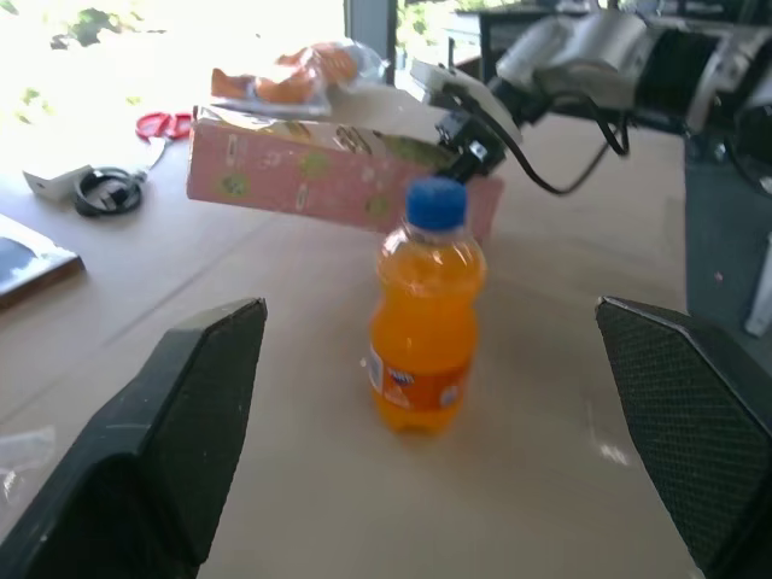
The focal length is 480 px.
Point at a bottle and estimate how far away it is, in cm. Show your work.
Pixel: (421, 321)
Opposite edges: (380, 299), (475, 310)
Apparent size = √((475 − 380)² + (310 − 299)²) = 96 px
True size ≈ 4.8 cm
Distance from the camera = focal length × true size ÷ apparent size = 480 × 4.8 ÷ 96 = 24.0 cm
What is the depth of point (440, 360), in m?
0.24
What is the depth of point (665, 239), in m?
0.45
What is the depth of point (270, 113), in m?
0.60
